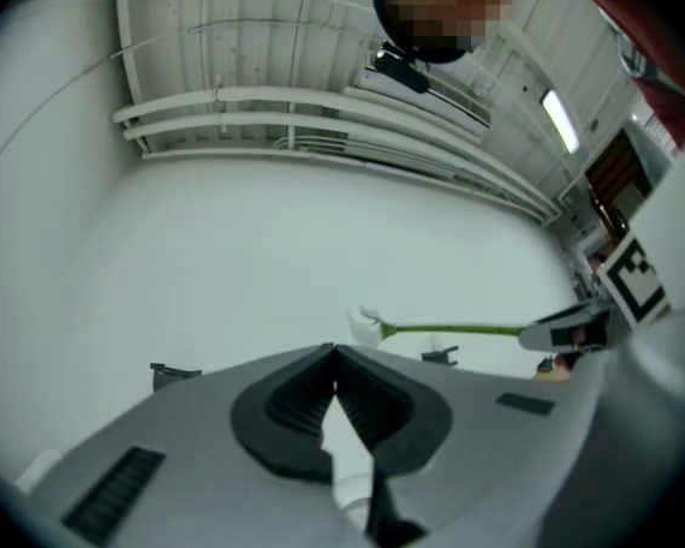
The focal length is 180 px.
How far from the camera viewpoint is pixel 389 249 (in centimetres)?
103.4

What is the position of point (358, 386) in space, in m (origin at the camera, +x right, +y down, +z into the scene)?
(0.009, 0.060, 0.088)

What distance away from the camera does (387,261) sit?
0.990 m

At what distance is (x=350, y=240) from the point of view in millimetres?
986

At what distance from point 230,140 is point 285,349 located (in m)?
1.707

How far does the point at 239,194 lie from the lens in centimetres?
93.4

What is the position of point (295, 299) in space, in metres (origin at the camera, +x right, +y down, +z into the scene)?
(-0.205, 0.114, 0.763)

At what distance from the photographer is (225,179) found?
957 millimetres

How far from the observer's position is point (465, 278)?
3.642 feet

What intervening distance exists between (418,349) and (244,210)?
45.91 inches

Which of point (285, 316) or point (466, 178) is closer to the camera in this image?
point (285, 316)

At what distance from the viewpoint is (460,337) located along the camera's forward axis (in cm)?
90.0

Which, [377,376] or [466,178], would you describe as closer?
[377,376]

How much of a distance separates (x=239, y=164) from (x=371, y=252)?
1132 millimetres

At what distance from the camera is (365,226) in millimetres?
1064

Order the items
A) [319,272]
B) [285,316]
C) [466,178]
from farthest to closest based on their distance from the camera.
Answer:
[466,178]
[319,272]
[285,316]

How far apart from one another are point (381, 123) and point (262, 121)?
83.2 cm
